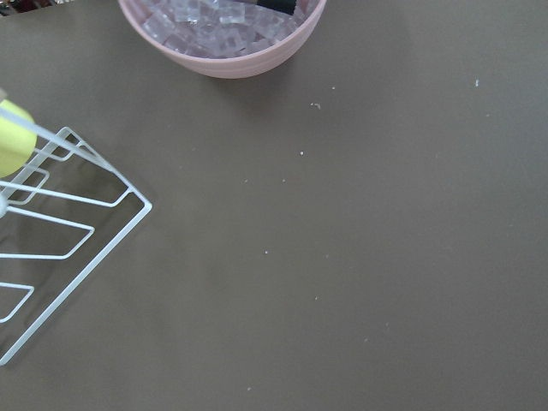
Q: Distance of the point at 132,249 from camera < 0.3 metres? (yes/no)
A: no
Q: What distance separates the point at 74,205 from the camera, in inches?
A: approximately 16.7 inches
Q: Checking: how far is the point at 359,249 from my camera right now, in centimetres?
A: approximately 39.2 centimetres
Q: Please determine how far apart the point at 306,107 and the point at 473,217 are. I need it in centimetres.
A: approximately 20.0 centimetres
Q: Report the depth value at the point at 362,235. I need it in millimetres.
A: approximately 394 millimetres
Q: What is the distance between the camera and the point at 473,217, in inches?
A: approximately 15.3 inches
